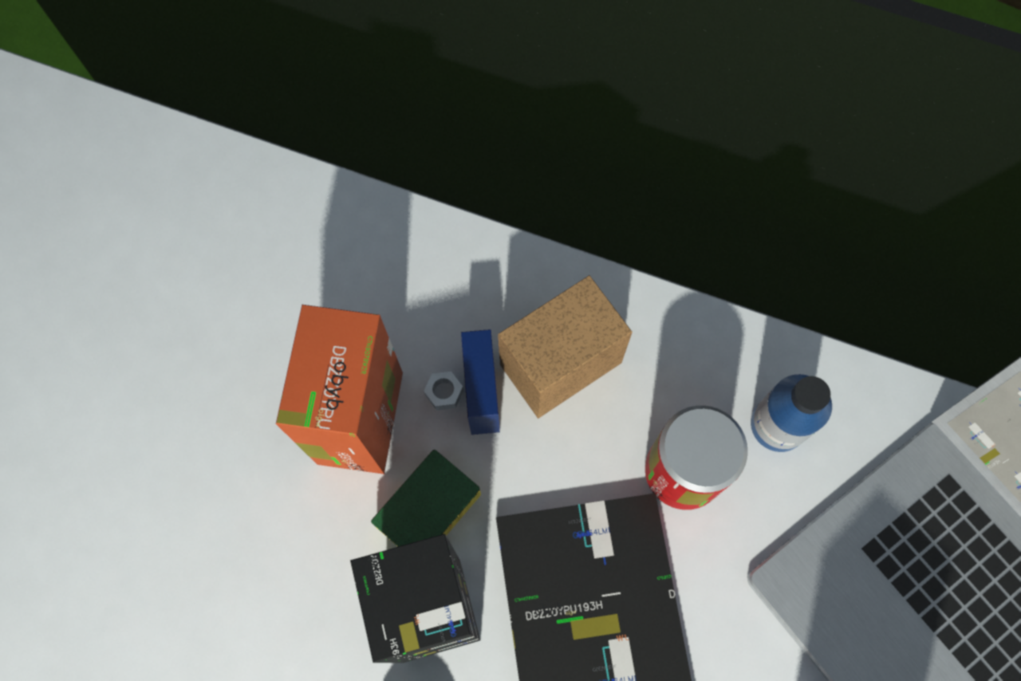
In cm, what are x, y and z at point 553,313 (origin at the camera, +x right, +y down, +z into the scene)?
(3.8, -2.4, 88.6)

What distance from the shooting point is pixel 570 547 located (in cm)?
90.5

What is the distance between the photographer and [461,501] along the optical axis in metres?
0.90

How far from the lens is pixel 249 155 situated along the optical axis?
1046mm

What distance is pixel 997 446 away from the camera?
0.91m

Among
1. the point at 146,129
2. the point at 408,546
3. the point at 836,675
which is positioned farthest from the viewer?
the point at 146,129

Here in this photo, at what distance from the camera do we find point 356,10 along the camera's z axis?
4.258 feet

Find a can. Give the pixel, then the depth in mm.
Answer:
(695, 457), 834 mm

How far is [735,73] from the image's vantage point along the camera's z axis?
3.696ft

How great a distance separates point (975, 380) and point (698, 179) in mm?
636

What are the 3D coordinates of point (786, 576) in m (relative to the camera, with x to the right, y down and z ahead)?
(0.247, 0.211, 0.900)

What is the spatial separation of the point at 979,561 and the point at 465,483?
0.47 meters

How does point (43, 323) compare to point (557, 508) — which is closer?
point (557, 508)

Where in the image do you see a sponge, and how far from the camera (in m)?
(427, 502), 0.899 m

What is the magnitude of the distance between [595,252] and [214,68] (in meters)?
0.69

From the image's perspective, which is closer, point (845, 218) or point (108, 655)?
point (108, 655)

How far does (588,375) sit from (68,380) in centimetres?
50.2

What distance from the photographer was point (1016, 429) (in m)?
0.89

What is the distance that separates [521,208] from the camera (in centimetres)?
167.3
